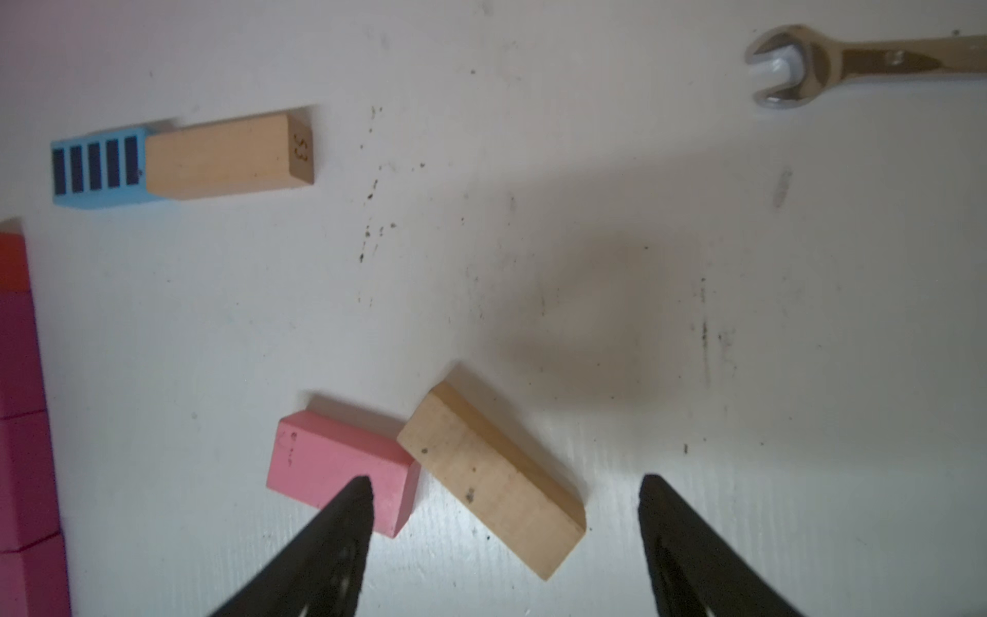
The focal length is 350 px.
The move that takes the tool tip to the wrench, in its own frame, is 12.7 cm to the right, 10.5 cm up and 8.6 cm forward.
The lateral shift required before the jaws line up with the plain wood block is 0.4 cm to the left.
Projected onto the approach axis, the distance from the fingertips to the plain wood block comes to 2.8 cm.
